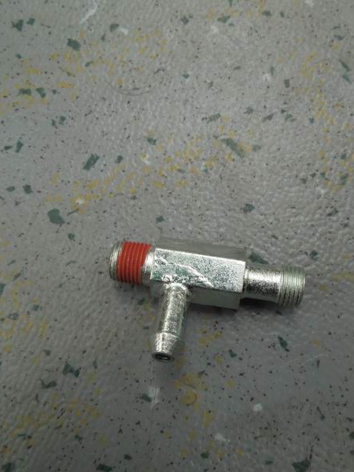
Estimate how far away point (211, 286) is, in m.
0.100
